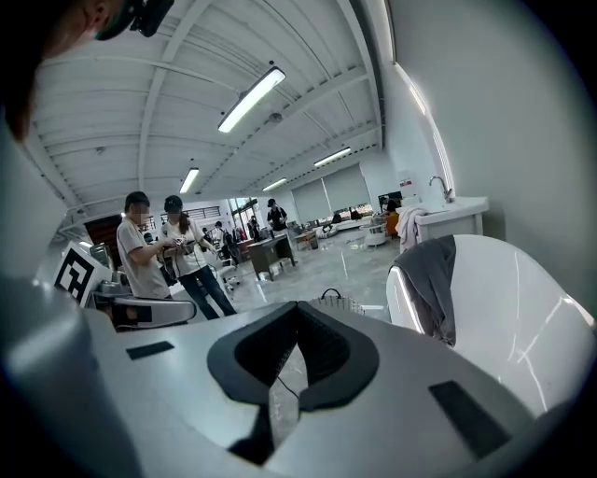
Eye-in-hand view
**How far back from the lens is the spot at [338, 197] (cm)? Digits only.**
483

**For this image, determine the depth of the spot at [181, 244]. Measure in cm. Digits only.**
109

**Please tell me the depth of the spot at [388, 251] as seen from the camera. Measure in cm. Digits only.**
231

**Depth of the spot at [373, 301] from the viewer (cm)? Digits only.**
125

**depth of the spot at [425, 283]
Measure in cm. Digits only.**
52

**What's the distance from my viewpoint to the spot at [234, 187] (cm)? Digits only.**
440

